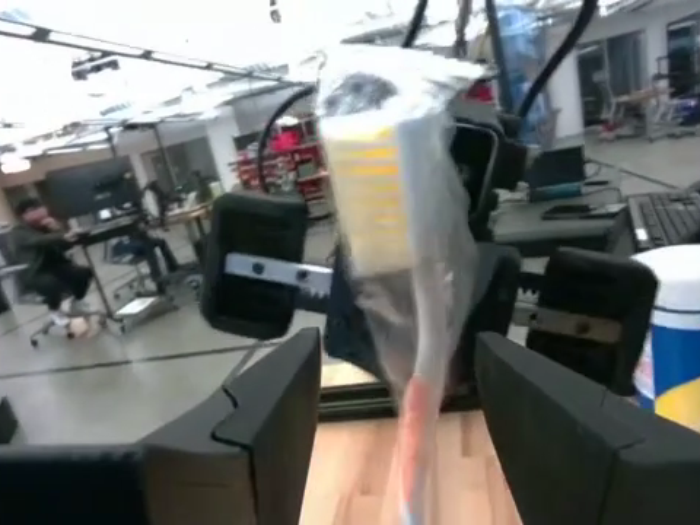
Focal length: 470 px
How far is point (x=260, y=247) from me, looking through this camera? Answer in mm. I'd estimate 219 millimeters.
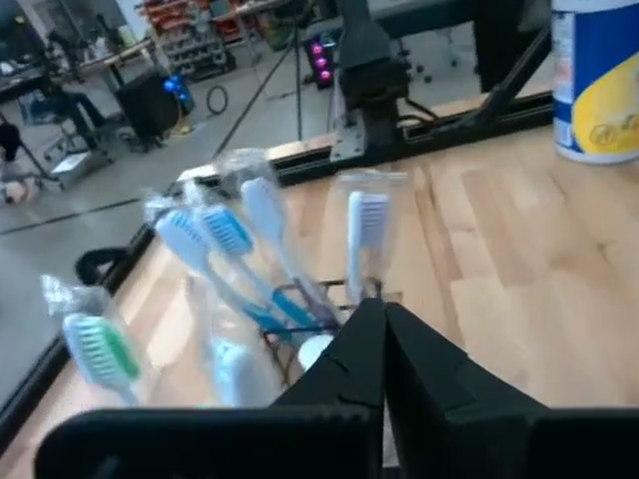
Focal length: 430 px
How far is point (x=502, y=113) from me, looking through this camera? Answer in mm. I'd estimate 614 millimeters.
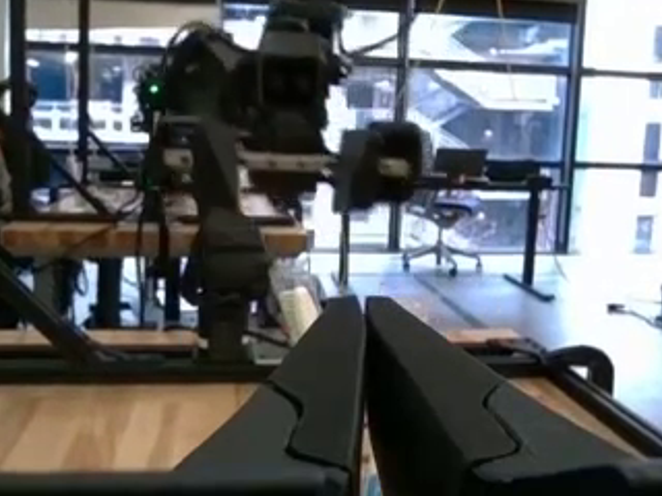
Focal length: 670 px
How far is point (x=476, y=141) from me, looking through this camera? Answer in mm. I'd estimate 4756 millimeters.
